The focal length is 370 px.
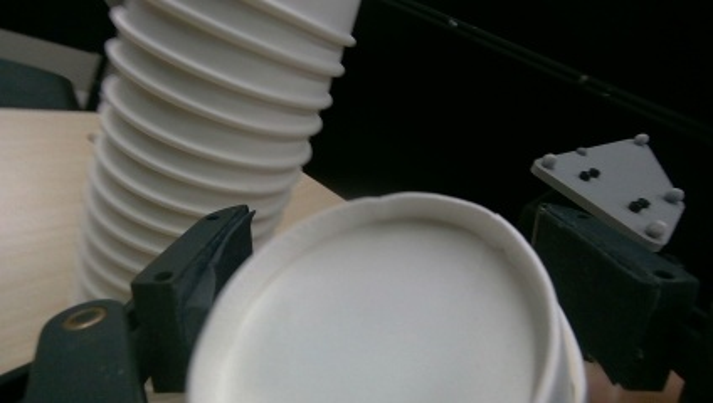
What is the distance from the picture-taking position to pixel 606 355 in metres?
0.073

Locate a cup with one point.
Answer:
[379,309]

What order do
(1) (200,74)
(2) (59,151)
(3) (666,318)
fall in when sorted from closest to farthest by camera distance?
(3) (666,318) → (1) (200,74) → (2) (59,151)

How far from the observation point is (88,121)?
47.9 cm

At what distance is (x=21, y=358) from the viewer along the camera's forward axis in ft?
0.698

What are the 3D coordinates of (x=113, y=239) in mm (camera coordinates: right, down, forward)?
(-104, 16, 155)

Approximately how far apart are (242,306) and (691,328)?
3.34 inches

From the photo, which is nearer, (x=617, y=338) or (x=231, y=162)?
(x=617, y=338)

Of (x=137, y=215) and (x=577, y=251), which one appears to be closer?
(x=577, y=251)

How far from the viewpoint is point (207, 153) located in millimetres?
138

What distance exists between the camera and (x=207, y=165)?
142mm

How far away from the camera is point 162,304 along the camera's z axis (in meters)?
0.066

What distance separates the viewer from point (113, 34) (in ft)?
2.842

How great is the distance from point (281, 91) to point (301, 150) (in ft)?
0.108

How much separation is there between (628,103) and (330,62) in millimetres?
693

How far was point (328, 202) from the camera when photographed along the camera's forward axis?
1.916ft

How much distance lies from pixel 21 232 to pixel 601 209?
15.34 inches

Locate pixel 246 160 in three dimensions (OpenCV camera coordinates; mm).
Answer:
(-44, -16, 145)
